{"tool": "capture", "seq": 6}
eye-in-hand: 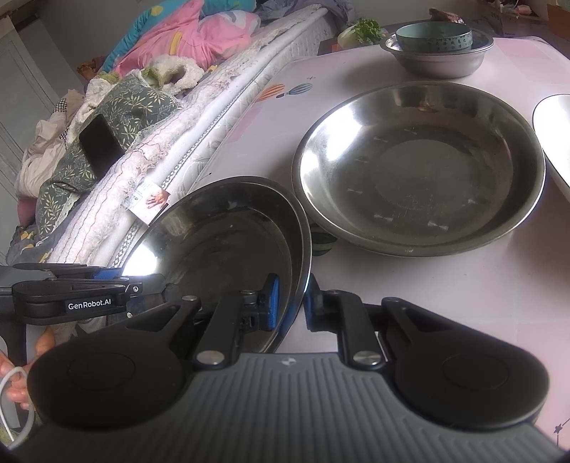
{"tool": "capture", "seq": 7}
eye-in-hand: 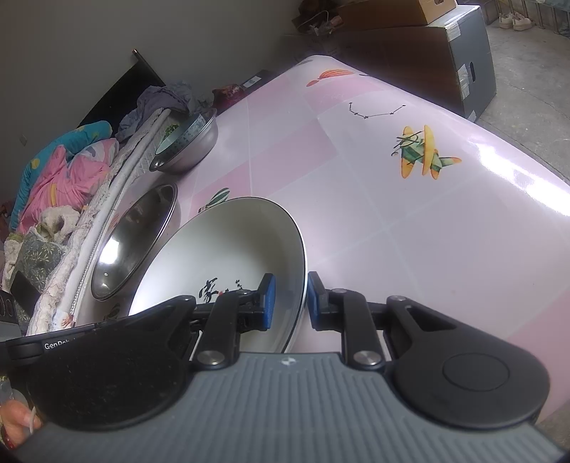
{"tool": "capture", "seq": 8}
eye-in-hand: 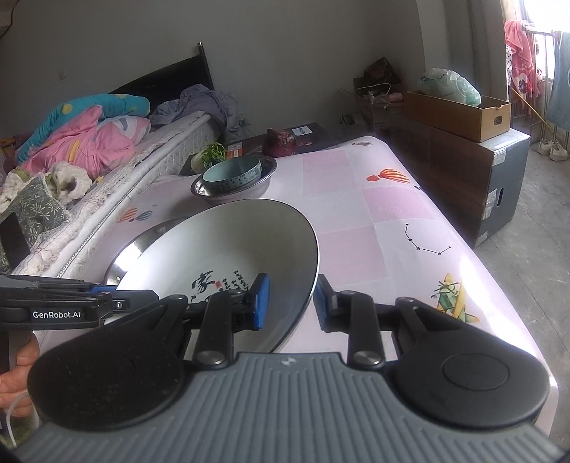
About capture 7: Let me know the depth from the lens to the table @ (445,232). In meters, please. 0.145 m
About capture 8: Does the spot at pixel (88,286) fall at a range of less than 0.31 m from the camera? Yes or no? yes
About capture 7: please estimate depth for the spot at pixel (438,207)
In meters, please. 0.158 m
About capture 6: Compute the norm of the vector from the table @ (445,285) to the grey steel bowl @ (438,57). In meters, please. 0.261 m
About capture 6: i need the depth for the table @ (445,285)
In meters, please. 0.135 m
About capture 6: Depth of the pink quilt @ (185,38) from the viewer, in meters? 0.652 m
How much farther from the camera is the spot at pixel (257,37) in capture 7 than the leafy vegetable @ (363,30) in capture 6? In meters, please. 1.093 m
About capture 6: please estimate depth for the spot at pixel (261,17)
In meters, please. 1.130 m
